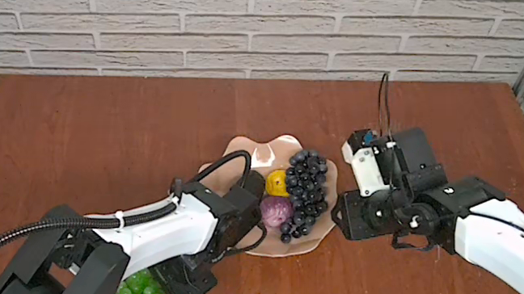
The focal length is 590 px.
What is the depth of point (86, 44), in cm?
120.6
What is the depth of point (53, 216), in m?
0.546
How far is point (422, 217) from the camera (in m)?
0.636
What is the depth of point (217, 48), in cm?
121.5
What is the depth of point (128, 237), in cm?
56.4
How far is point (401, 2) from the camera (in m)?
1.136
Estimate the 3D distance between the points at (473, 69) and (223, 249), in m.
0.817
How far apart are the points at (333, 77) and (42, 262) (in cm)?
87.5
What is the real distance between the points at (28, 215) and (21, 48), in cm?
37.8
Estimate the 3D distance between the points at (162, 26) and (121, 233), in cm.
69.0
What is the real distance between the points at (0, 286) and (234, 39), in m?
0.788
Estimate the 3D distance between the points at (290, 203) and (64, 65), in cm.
58.3
